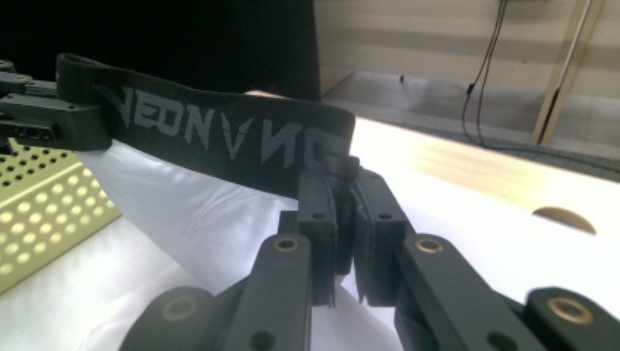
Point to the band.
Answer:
(220,135)

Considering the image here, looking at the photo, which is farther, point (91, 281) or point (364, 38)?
point (364, 38)

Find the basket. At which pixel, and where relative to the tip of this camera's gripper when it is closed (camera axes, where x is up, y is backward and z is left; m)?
[44,204], offset (-0.019, -0.195, 0.267)

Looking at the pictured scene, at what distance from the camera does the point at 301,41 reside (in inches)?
49.80

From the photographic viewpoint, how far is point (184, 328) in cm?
5.0

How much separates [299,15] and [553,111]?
1.044 metres

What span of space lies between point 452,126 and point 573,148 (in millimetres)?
470

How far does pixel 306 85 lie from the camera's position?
1.374m

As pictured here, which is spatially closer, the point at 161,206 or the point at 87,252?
the point at 161,206

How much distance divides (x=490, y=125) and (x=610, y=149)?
16.96 inches

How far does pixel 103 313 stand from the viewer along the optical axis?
0.909ft

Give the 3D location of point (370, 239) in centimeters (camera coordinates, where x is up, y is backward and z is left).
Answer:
(-1.5, -7.6, -1.5)

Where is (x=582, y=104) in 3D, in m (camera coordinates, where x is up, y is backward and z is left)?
(0.332, -1.463, -1.274)

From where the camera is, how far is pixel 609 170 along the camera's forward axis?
1158mm

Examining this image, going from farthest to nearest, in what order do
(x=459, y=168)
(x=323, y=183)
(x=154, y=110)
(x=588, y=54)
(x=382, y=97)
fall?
(x=382, y=97) > (x=588, y=54) > (x=459, y=168) > (x=154, y=110) > (x=323, y=183)

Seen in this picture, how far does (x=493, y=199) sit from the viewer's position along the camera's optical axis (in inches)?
12.95

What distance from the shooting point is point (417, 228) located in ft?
0.956

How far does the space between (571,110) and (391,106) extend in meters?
0.815

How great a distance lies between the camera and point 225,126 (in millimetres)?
123
